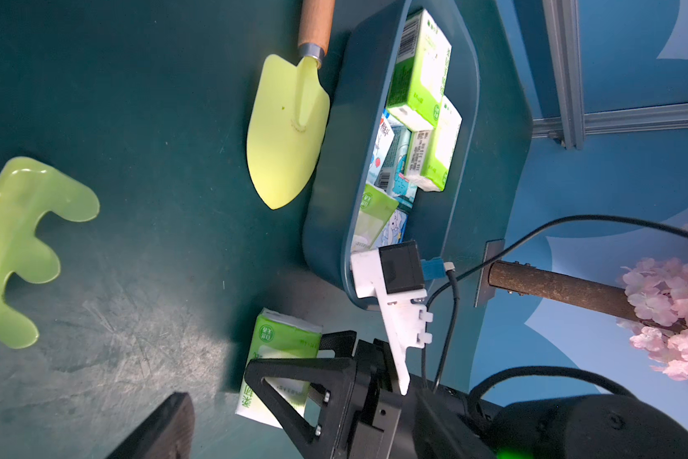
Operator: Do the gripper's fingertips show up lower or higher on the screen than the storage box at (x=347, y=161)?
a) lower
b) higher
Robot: a)
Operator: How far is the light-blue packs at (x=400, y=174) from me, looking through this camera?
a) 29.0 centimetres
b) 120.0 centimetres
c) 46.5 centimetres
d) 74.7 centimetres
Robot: a)
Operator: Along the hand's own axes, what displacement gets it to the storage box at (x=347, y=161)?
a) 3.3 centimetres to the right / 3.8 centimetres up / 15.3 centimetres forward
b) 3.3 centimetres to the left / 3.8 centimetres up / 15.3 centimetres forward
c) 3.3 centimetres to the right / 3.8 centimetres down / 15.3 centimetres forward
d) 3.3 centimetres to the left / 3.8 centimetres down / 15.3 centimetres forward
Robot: a)
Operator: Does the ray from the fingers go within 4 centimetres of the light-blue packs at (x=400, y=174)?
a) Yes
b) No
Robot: b)
